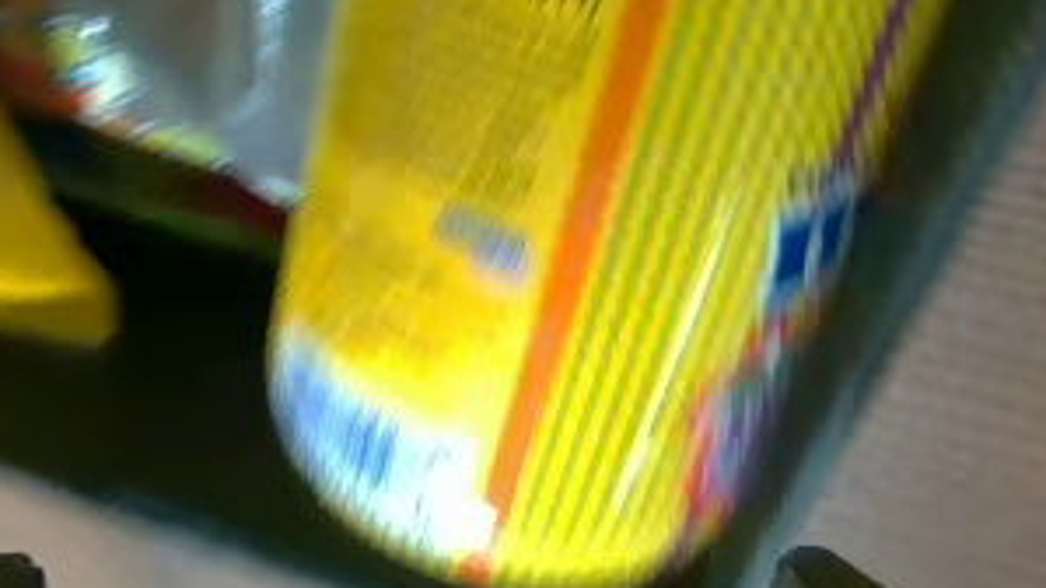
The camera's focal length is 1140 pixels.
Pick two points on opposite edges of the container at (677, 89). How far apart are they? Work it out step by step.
Physical size ≈ 5.0 cm
Opposite edges: (338, 32), (890, 126)
Size in the image = √((890 - 338)² + (126 - 32)²) = 560 px
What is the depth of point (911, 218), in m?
0.096
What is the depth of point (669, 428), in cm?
10.8
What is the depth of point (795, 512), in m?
0.117
